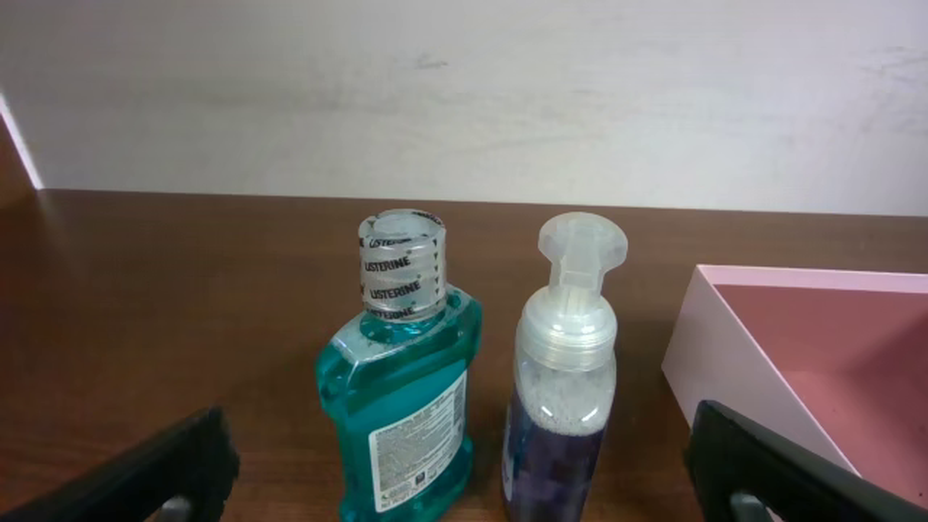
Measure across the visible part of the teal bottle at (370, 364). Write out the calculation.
True size ≈ 6.1 cm
Edges: (318, 361), (466, 371)
Size in the image = √((466 - 318)² + (371 - 361)²) = 148 px
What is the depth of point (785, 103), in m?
0.559
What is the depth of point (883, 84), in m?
0.547
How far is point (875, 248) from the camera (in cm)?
54.7
